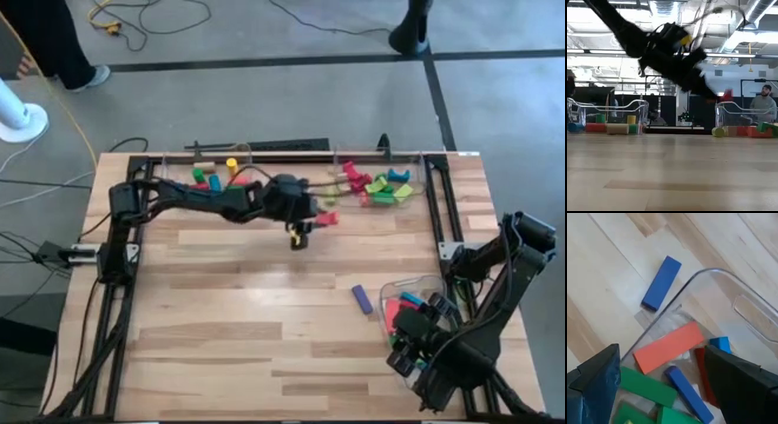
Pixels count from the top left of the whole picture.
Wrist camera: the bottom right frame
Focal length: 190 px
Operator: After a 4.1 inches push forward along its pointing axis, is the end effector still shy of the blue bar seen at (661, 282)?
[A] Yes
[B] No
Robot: A
